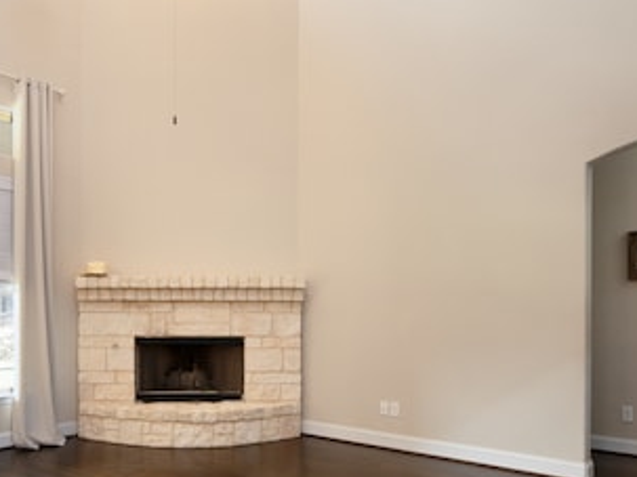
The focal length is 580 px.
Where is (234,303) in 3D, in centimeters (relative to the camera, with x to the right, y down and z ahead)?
(-84, 64, 556)

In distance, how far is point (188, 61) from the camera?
19.1 ft

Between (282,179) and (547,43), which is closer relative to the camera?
(547,43)

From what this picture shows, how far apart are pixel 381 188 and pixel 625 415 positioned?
2.80 metres

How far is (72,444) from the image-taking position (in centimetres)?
475

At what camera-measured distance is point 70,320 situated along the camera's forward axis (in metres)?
5.20

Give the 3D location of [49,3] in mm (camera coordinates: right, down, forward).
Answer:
(-2533, -2201, 5332)

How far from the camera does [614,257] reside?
5676 mm

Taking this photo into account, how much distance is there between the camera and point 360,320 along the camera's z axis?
17.9 ft

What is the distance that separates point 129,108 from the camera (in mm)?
5671

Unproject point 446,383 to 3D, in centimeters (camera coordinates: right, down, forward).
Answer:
(100, 121, 499)

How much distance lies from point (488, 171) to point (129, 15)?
366 cm

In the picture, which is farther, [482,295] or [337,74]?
[337,74]

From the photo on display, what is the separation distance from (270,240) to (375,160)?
1.21 meters

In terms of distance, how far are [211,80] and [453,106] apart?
2.26 metres

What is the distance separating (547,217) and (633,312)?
4.64ft

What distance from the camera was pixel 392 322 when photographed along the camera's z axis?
529 centimetres

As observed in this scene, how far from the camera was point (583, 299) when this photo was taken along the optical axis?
15.1ft

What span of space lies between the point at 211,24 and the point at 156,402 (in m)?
3.75

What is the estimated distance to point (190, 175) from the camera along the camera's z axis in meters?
5.72
